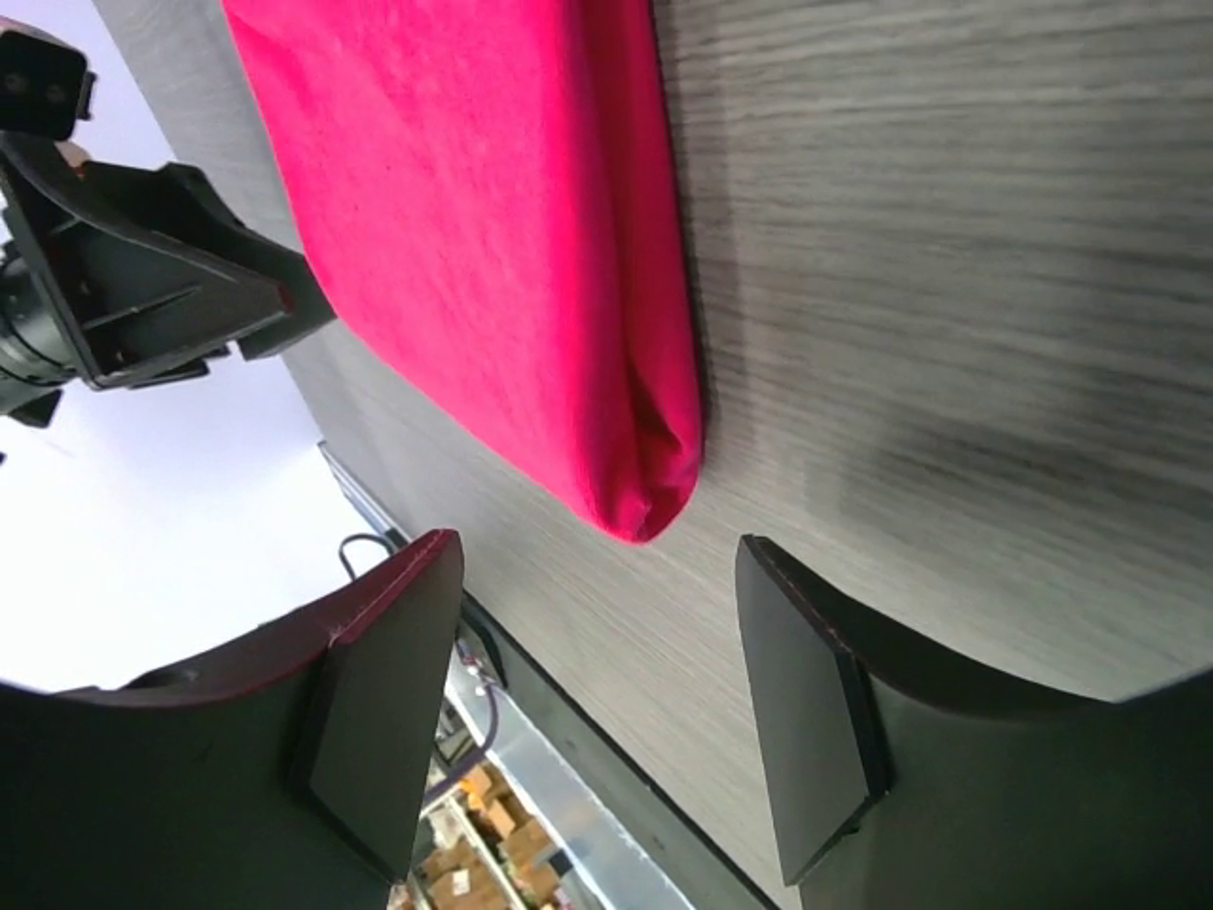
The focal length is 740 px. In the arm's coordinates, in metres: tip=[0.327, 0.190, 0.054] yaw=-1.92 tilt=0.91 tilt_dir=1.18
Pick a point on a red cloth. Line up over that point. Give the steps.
Red cloth: at (474, 146)
Where the gripper would land: (741, 451)
Gap right in the picture ≈ -0.065 m
Gap up in the picture ≈ 0.052 m
Picture right, in the arm's axes = (cos(yaw), sin(yaw)) = (cos(-1.92), sin(-1.92)) = (-0.342, -0.940)
Picture up, in the arm's axes = (-sin(yaw), cos(yaw)) = (0.940, -0.342)
Move = gap right * picture right + gap up * picture up = -0.065 * (-0.342, -0.940) + 0.052 * (0.940, -0.342) = (0.071, 0.043) m
Goal = tip + move = (0.327, 0.190) + (0.071, 0.043) = (0.398, 0.233) m
Distance to move = sqrt(0.071^2 + 0.043^2) = 0.083 m
Lined up already (within 0.02 m)? 0.083 >= 0.02, so no
